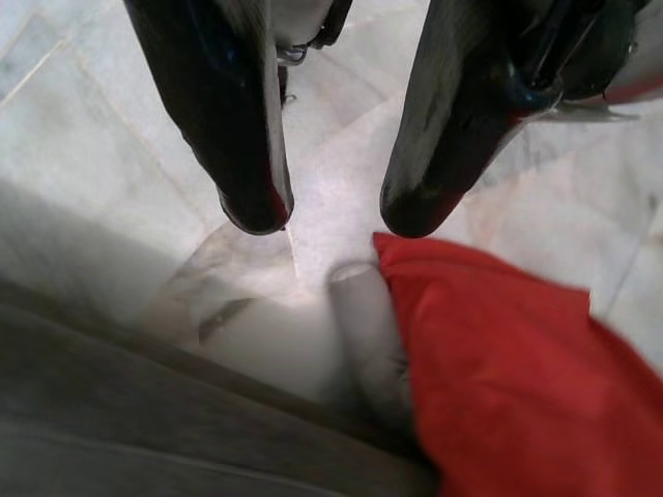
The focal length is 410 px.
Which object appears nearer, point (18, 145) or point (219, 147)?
point (219, 147)

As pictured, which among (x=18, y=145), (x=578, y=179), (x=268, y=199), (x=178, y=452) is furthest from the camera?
(x=578, y=179)

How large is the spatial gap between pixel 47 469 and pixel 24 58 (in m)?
0.550

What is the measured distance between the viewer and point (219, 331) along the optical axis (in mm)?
613

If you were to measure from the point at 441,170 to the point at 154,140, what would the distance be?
59.3 centimetres

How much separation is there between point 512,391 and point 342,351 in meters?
0.316

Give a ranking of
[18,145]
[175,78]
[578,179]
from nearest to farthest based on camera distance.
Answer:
[175,78]
[18,145]
[578,179]

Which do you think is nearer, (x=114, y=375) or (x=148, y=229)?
(x=114, y=375)

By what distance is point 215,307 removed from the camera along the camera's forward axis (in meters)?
0.609

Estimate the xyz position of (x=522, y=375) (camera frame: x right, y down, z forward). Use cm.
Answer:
(17.8, 12.4, 39.2)

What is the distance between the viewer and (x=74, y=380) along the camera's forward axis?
0.288 meters

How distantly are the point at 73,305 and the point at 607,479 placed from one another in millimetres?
638

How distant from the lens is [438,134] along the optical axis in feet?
0.217

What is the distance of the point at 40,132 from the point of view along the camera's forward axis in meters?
0.552

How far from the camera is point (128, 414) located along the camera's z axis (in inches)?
11.14

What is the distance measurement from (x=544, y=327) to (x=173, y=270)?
48.7cm

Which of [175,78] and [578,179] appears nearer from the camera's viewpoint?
[175,78]

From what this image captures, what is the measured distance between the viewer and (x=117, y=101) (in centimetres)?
56.5

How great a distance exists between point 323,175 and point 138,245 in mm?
287

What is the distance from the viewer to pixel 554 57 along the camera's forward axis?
0.055 m

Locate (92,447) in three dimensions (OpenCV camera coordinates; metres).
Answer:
(-0.148, 0.122, 0.247)

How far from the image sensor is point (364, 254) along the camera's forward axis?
640 mm

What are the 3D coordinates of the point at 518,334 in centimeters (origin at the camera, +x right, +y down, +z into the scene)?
(19.0, 9.3, 42.6)
